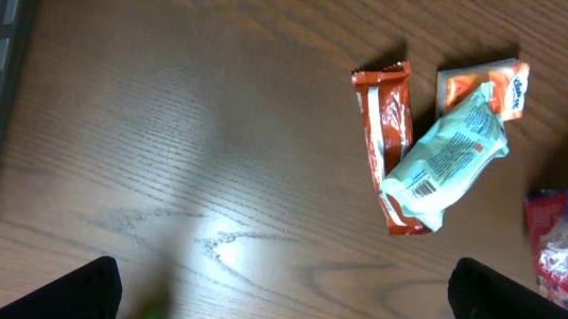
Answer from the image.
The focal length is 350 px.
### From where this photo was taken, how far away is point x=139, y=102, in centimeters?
30.4

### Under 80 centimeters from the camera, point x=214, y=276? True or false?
true

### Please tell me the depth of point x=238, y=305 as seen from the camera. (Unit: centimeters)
39.7

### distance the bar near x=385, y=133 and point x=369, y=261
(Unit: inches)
6.2

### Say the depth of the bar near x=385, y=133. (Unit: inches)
12.4

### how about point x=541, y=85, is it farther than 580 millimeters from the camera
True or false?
false

